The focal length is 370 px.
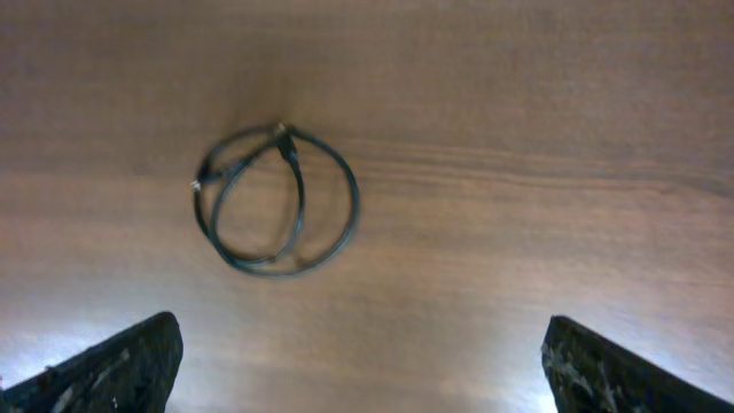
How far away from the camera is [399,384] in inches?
12.54

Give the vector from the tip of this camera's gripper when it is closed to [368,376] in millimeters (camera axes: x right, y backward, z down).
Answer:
(5, -228, 115)

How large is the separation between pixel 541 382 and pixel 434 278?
121 millimetres

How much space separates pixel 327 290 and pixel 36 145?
1.153ft

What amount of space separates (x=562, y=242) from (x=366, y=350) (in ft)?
0.630

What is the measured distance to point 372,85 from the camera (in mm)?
353

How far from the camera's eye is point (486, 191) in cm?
32.8

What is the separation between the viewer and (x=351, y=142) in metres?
0.349

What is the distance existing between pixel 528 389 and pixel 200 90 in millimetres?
410

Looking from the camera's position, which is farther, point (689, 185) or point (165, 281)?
point (165, 281)

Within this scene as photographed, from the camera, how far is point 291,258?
13.52 inches

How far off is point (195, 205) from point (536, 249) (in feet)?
1.035

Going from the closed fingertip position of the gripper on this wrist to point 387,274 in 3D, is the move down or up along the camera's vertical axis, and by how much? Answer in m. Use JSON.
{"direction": "down", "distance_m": 0.027}

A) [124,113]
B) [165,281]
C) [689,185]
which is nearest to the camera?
[689,185]

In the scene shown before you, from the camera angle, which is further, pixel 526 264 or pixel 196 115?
pixel 196 115

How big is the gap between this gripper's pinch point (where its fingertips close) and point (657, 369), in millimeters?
60

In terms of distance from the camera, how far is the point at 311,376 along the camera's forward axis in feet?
1.079

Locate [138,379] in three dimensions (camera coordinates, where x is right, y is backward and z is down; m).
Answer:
(-0.047, -0.077, 0.037)

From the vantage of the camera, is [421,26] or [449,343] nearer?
[449,343]

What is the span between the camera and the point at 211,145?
367 millimetres

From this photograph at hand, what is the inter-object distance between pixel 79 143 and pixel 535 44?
1.524 ft

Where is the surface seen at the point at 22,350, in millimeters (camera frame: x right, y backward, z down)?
(-340, -367, 145)

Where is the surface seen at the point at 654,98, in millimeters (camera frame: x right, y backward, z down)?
(251, -319, -92)

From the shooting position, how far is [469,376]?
0.312m

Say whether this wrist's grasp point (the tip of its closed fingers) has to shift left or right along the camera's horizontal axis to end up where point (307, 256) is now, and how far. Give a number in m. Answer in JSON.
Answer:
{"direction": "left", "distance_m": 0.051}

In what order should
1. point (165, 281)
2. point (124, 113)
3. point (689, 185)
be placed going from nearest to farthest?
point (689, 185) → point (165, 281) → point (124, 113)

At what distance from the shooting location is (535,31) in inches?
13.35
